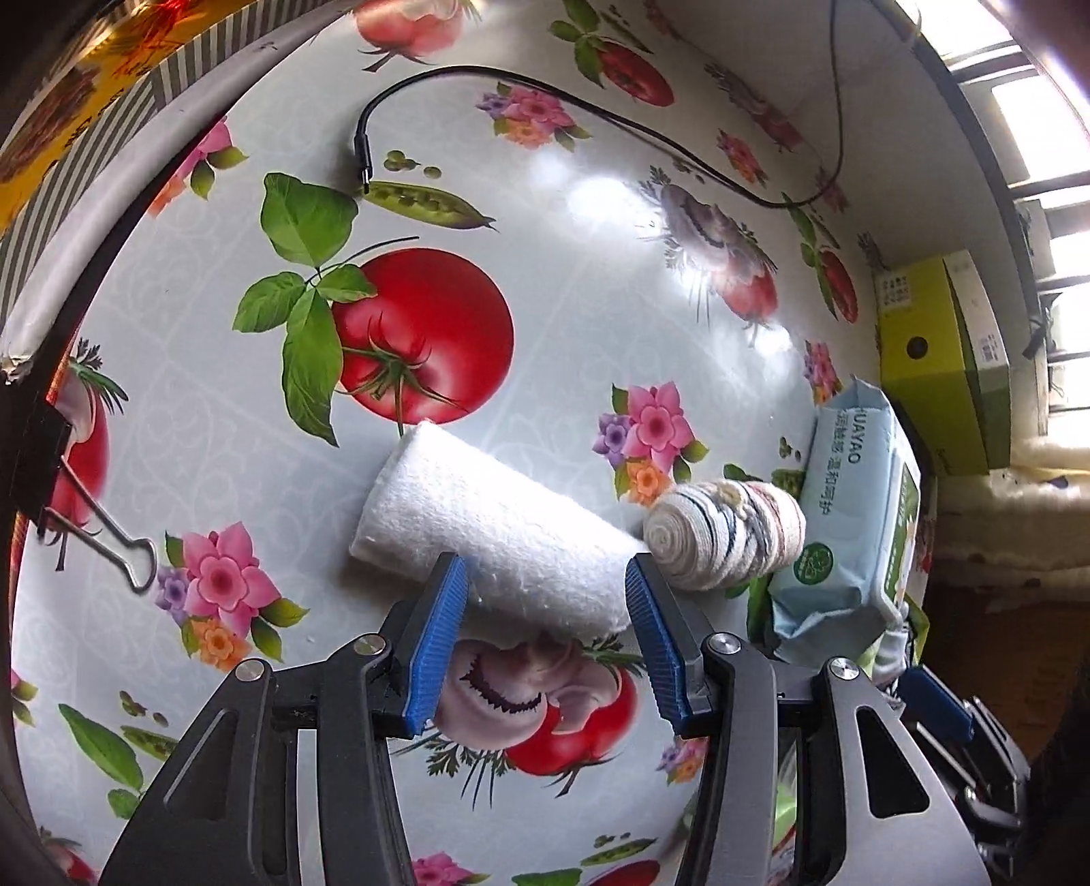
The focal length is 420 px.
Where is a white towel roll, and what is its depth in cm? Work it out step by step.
Pixel: (546, 561)
Opposite edges: (482, 603), (528, 478)
Span in pixels = √((528 - 482)² + (603 - 478)²) = 133 px
True span ≈ 4.4 cm
Depth = focal length × true span / span in pixels = 420 × 4.4 / 133 = 13.9 cm
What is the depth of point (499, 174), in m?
0.154
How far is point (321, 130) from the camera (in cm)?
11.8
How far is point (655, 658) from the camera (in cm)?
8.7
